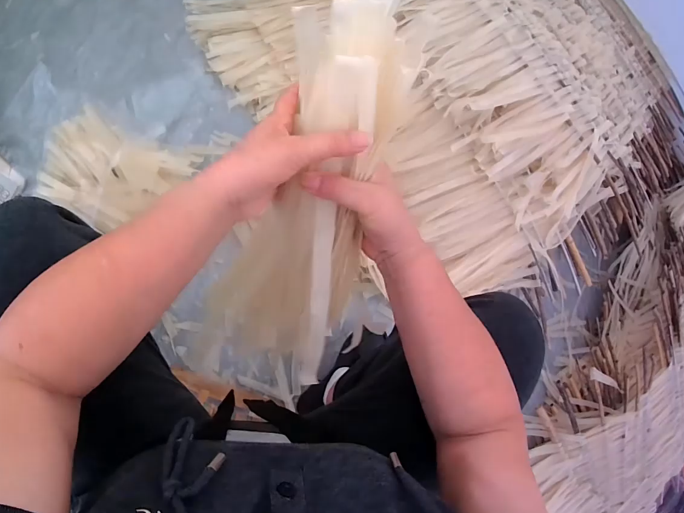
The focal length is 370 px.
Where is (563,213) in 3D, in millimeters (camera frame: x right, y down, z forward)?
(534, -90, 765)

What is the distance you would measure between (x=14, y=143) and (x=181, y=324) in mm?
596

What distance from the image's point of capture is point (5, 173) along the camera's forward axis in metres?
0.536

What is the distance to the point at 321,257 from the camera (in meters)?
0.323

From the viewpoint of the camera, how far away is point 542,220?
77.8cm

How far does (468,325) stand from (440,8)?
32.42 inches

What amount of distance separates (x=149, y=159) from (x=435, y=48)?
2.293 ft

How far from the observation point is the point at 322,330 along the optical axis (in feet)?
1.102

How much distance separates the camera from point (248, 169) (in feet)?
0.830

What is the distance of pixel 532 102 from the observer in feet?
2.543

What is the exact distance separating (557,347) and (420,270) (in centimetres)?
105.6

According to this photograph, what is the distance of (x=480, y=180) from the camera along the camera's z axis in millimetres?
797

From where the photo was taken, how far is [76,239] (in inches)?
10.31

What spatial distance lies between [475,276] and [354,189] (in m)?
0.618

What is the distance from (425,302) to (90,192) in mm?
630

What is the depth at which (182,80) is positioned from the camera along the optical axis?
0.770 m

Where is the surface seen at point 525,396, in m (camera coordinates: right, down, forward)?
(0.231, 0.167, 0.390)

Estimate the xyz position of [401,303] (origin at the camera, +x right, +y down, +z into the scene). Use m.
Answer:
(0.057, 0.044, 0.343)
